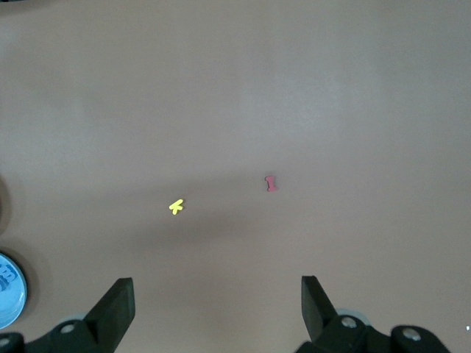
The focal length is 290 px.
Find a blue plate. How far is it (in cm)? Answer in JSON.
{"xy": [12, 279], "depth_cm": 65.7}
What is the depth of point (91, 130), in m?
0.61
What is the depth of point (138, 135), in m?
0.61
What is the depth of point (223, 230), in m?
0.62
